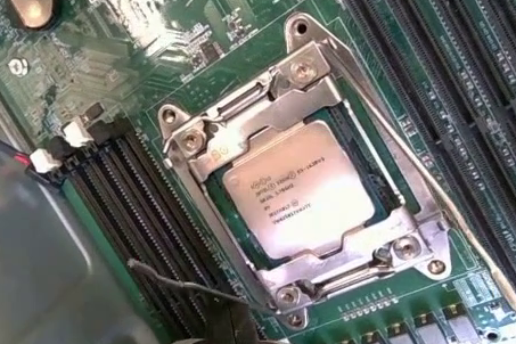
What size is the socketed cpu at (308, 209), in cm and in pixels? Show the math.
Real size ≈ 4.4 cm
Endpoints: (268, 144), (333, 249)
Size in the image = √((333 - 268)² + (249 - 144)²) = 123 px
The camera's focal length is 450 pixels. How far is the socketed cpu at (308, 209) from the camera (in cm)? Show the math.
Depth = focal length · real size / size in the image = 450 · 4.4 / 123 = 16.1 cm
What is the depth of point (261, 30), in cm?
15.3
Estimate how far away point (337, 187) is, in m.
0.153
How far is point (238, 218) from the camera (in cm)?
17.1
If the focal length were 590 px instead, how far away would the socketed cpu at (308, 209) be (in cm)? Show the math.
Depth = focal length · real size / size in the image = 590 · 4.4 / 123 = 21.1 cm
